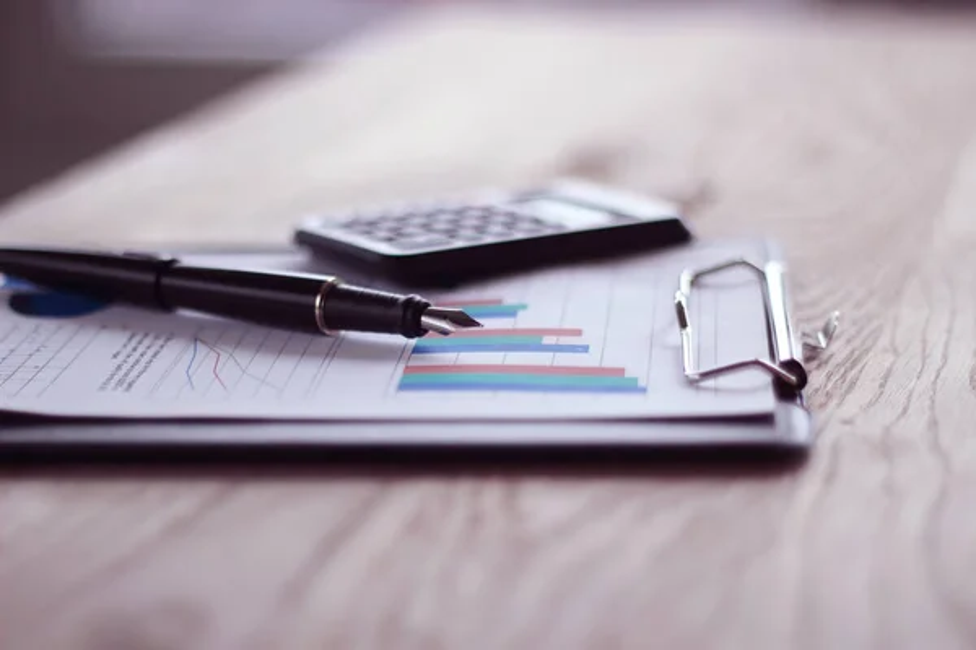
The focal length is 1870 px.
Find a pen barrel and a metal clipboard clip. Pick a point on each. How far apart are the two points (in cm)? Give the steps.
Pen barrel: pixel (248, 294), depth ≈ 51.0 cm
Metal clipboard clip: pixel (775, 327), depth ≈ 50.1 cm
Gap in the image plane ≈ 14.3 cm
Depth gap = 51.0 − 50.1 = 0.9 cm
Total distance = √(gap in the image plane² + depth gap²) = √(14.3² + 0.9²) = 14.3 cm
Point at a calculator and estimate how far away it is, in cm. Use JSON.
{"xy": [493, 231], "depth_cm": 58.5}
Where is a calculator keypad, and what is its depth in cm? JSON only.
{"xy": [448, 226], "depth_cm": 59.3}
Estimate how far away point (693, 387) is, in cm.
46.2
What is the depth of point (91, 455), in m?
0.450
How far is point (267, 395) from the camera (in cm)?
46.8
